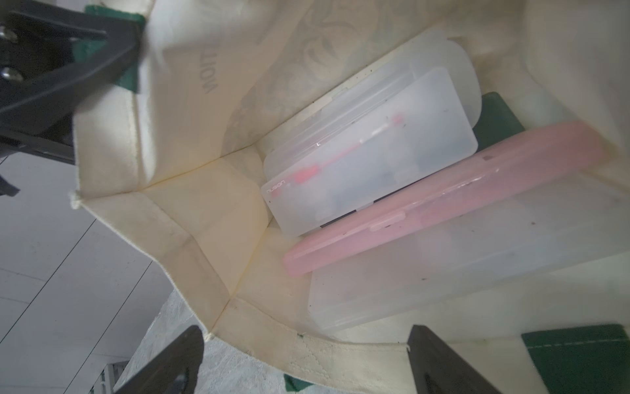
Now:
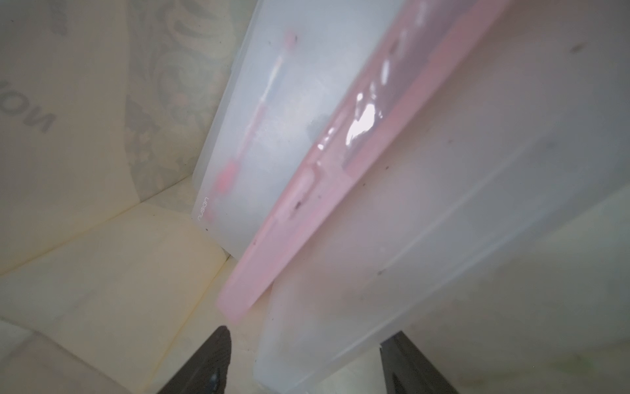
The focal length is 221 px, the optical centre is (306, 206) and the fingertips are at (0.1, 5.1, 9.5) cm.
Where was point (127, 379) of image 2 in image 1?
[227, 285]
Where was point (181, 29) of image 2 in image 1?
[311, 54]
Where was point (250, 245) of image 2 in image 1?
[337, 233]
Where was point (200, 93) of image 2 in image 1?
[295, 95]
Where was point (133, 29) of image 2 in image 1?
[285, 45]
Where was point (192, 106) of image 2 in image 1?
[284, 101]
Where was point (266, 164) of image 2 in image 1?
[337, 178]
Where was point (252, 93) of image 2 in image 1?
[356, 134]
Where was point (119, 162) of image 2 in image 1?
[224, 124]
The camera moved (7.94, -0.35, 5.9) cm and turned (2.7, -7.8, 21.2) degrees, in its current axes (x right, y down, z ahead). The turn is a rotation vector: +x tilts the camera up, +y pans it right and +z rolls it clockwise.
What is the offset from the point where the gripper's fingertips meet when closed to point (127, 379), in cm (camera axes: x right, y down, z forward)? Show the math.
In image 1: (227, 285)
Lens distortion: small
With the camera's turn undone = (227, 285) rotated by (-2.7, 7.8, -21.2) degrees = (293, 312)
Disparity in x = 293 − 127 = 166 px
Pixels from centre = 293 − 306 = -13 px
Depth = (focal length × move right − pixels from centre × move ahead) / disparity = (221 × 7.94 − (-13) × 5.9) / 166 = (1754.74 − (-76.7)) / 166 = 1831.44 / 166 = 11.0 cm
Right of the camera ≈ -8.9 cm
Down from the camera ≈ 8.0 cm
From the fingertips = (right, down, depth) − fingertips = (-8.9, 8.0, 11.0) − (0.1, 5.1, 9.5) = (-9.0, 2.9, 1.5) cm
Between the fingers? no
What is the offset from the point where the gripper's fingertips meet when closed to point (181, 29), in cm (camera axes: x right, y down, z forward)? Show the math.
In image 1: (311, 54)
Lens distortion: small
With the camera's turn undone = (311, 54) rotated by (-2.7, 7.8, -21.2) degrees = (288, 72)
Disparity in x = 288 − 181 = 107 px
Pixels from centre = 288 − 306 = -18 px
Depth = (focal length × move right − pixels from centre × move ahead) / disparity = (221 × 7.94 − (-18) × 5.9) / 107 = (1754.74 − (-106.2)) / 107 = 1860.94 / 107 = 17.4 cm
Right of the camera ≈ -9.8 cm
Down from the camera ≈ -13.1 cm
From the fingertips = (right, down, depth) − fingertips = (-9.8, -13.1, 17.4) − (0.1, 5.1, 9.5) = (-9.9, -18.2, 7.9) cm
Between the fingers? no
